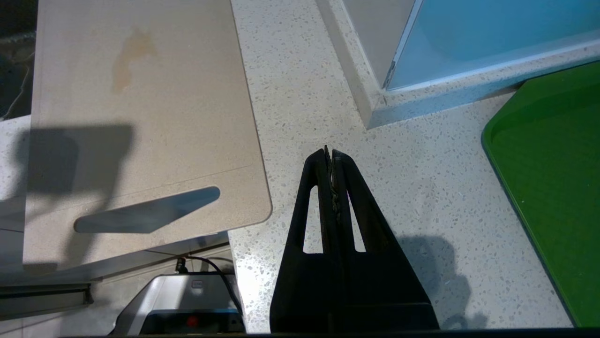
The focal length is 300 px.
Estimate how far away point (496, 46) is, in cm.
27.3
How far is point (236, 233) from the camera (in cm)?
30.2
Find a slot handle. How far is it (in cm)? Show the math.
Pixel: (145, 214)
Endpoints: (81, 232), (212, 202)
Span in pixels = √((212 − 81)² + (232 − 202)²) = 134 px
Actual span ≈ 14.1 cm
Depth = focal length × actual span ÷ span in pixels = 300 × 14.1 ÷ 134 = 31.6 cm
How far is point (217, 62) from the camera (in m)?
0.370
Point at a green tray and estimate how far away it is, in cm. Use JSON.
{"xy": [552, 188], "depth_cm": 30.4}
